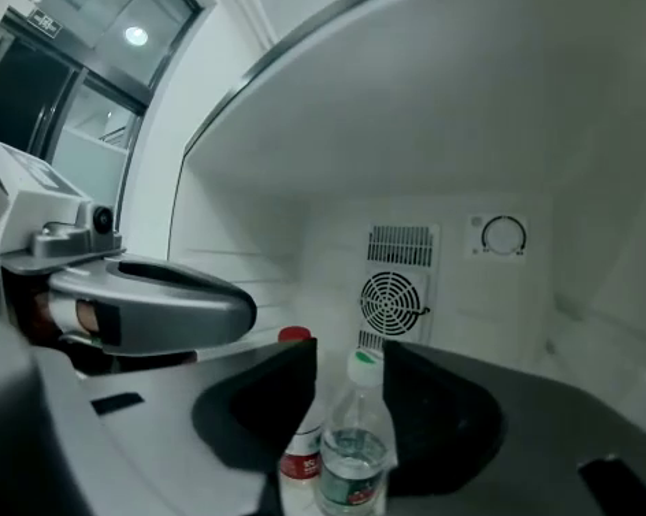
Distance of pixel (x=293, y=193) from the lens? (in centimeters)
~28.5 centimeters

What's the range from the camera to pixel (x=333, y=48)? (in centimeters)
~6.3 centimeters

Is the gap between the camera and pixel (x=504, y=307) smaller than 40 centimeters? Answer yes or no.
yes

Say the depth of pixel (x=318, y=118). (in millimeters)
~115 millimeters

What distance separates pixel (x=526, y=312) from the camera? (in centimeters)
~14.0 centimeters

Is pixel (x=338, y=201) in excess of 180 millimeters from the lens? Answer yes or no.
yes

